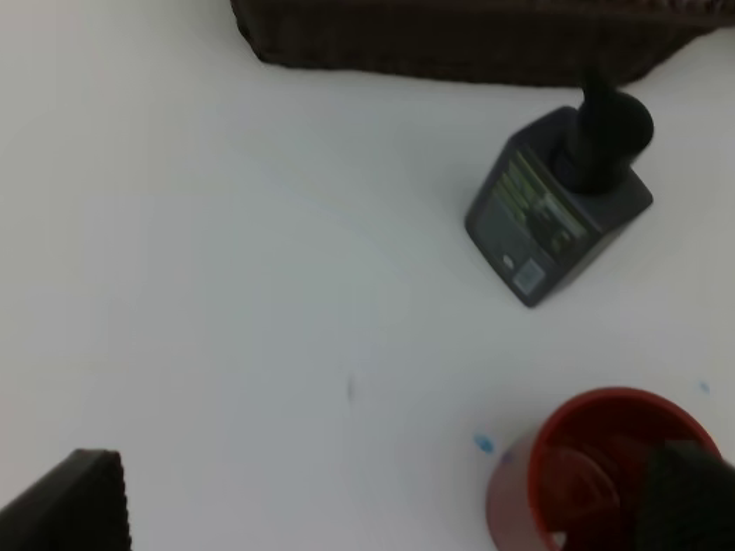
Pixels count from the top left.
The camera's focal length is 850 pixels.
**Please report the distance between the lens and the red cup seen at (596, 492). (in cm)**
It's 40.5 centimeters away.

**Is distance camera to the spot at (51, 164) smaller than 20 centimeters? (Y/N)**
N.

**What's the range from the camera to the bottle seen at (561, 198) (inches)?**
14.0 inches or so.

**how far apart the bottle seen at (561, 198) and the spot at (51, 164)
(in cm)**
I'd say 25.8 centimeters.

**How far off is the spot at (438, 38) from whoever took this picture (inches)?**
Roughly 17.2 inches.

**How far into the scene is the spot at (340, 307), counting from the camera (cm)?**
Roughly 42.6 centimeters.

